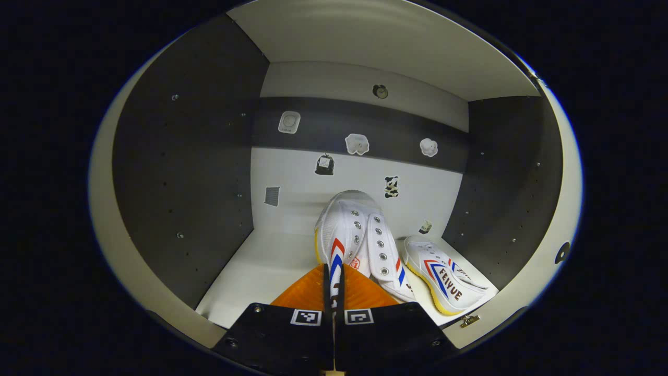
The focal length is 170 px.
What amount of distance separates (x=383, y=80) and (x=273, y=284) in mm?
423

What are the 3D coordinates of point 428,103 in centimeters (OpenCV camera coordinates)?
(18.6, -19.1, 24.7)

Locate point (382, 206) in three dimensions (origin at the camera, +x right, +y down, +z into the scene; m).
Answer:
(0.097, 0.039, 0.323)

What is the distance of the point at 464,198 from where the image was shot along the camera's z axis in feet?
0.999

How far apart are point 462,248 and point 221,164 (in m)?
0.498

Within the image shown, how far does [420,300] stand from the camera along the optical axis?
16.8 centimetres

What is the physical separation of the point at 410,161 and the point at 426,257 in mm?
201

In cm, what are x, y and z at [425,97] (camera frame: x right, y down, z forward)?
(17.9, -20.4, 24.2)

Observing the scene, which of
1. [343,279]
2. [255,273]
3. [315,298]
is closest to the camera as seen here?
[315,298]

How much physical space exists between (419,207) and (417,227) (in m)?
0.062

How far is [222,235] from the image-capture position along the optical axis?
0.201m

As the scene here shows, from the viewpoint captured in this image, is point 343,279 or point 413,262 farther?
point 413,262

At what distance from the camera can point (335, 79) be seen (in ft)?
0.759

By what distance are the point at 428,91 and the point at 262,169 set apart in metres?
0.371

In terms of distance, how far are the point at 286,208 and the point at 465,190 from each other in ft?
1.333

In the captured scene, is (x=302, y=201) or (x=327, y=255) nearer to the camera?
(x=327, y=255)

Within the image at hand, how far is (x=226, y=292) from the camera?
0.149 m

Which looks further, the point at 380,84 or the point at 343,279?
the point at 380,84

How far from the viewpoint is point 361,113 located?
0.254 m

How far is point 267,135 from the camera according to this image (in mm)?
262

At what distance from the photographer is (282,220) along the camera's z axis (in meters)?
0.326

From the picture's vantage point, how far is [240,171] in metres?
0.247

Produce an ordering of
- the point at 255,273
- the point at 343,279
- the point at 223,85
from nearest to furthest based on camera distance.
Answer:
the point at 343,279 < the point at 223,85 < the point at 255,273
